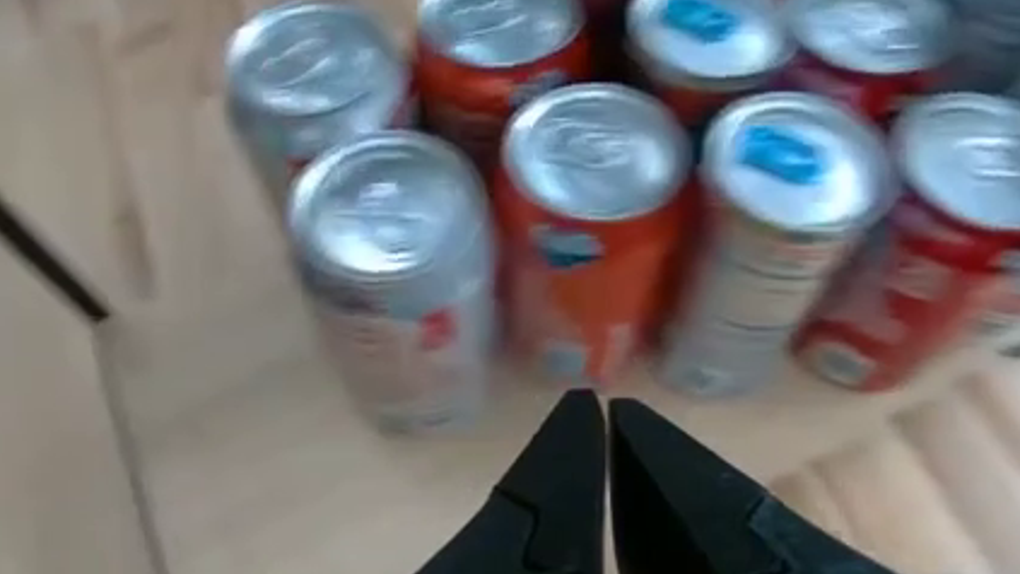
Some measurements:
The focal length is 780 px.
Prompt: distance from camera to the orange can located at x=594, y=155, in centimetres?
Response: 24.4 centimetres

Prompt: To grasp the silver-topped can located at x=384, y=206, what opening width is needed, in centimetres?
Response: 5.6 centimetres

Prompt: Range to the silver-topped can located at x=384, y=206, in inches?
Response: 9.0 inches

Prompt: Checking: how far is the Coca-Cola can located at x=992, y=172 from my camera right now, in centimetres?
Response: 24.4 centimetres

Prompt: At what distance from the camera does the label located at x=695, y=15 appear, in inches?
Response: 10.2 inches

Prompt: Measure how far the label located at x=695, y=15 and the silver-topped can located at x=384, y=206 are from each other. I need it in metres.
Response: 0.122 metres

